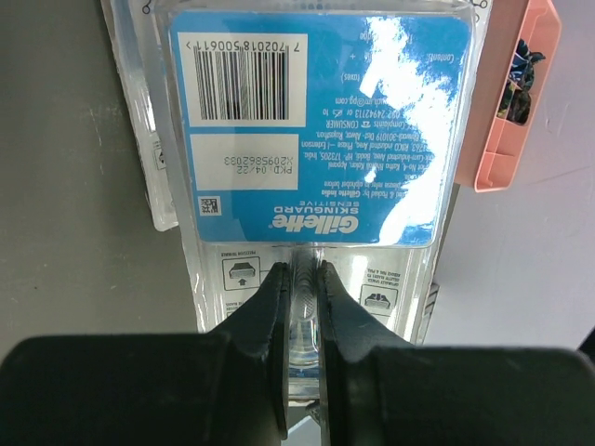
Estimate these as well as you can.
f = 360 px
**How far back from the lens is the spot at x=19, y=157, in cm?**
21.1

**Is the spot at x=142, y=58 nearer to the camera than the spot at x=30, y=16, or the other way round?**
spot at x=142, y=58

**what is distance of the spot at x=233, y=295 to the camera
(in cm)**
15.1

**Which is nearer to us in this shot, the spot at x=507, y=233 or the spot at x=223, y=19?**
spot at x=223, y=19

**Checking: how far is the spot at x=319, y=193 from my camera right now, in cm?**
11.4

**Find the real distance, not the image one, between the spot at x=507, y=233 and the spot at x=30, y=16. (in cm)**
81.0

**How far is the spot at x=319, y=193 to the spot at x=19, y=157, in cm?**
19.9

